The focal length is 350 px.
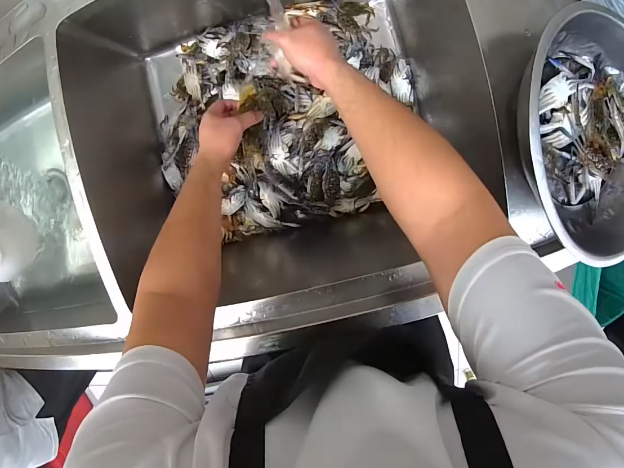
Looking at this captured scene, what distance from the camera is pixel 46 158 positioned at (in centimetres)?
68.7

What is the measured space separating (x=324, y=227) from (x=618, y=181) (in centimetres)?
61.3

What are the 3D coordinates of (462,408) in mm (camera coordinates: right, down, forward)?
(103, 121, 201)

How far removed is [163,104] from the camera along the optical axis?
727 millimetres

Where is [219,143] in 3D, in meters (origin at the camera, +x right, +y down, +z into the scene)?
(-0.135, -0.133, 0.485)

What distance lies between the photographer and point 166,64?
2.307 feet

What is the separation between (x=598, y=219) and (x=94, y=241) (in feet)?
2.654

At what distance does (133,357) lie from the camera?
0.256 meters

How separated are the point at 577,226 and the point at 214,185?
55.6 centimetres

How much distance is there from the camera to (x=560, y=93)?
14.74 inches

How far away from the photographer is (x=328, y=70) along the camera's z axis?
36.9cm

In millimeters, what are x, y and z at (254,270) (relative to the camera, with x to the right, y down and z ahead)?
(-132, 84, 788)

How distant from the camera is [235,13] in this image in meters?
0.646

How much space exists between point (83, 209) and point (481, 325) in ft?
1.743

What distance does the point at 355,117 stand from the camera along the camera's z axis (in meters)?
0.360

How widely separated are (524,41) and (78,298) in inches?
38.91

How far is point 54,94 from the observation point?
388 mm
